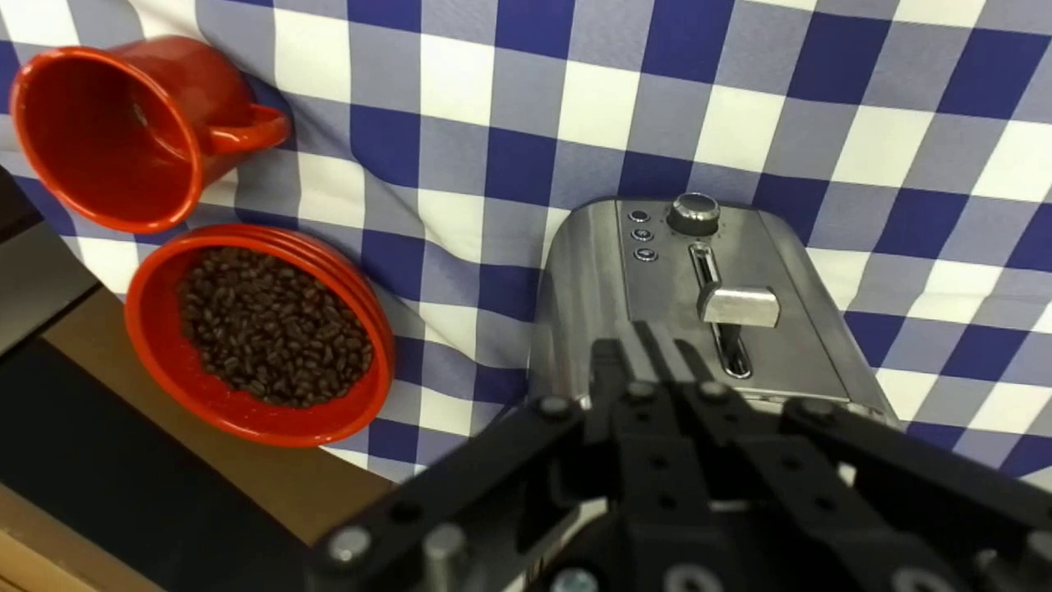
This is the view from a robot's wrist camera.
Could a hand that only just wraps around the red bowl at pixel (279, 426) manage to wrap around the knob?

yes

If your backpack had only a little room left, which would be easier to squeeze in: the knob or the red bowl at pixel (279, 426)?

the knob

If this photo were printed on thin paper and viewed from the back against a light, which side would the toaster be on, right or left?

left

